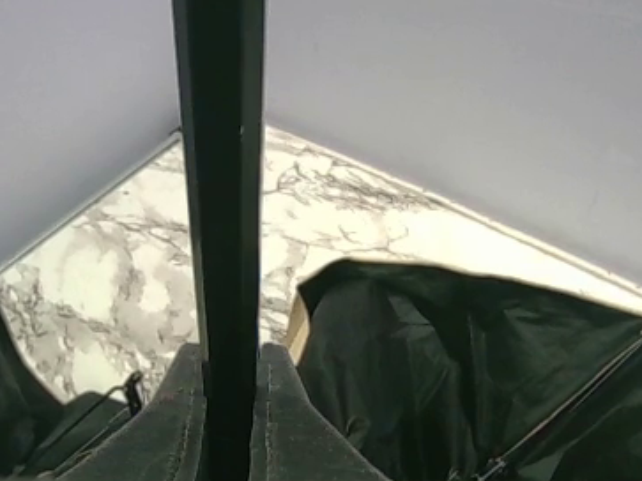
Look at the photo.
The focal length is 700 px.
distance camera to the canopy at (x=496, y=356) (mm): 425
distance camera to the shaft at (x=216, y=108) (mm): 70
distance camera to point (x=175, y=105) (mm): 891
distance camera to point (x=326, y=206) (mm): 736
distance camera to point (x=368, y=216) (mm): 720
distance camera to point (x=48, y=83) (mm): 736
